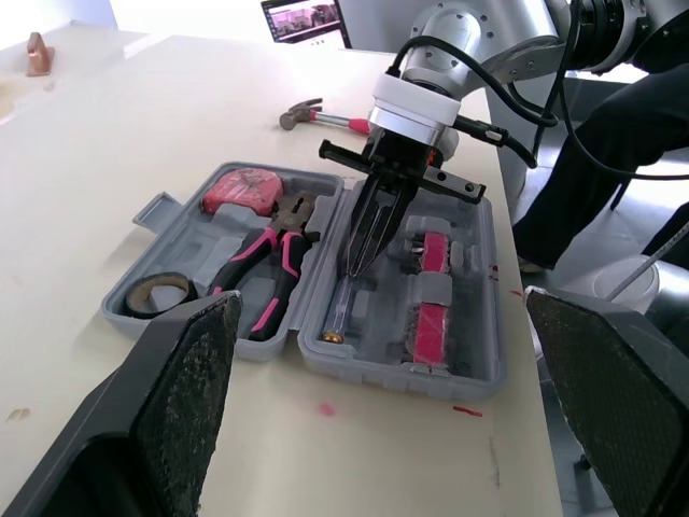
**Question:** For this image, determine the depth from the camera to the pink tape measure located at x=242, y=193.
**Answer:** The camera is 348 mm from the pink tape measure located at x=242, y=193.

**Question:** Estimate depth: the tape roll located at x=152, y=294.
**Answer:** About 268 mm from the camera.

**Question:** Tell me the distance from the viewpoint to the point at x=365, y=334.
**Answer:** About 260 mm.

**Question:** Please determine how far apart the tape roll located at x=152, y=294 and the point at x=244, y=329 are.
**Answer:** Around 68 mm.

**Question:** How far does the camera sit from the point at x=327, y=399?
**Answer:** The depth is 231 mm.

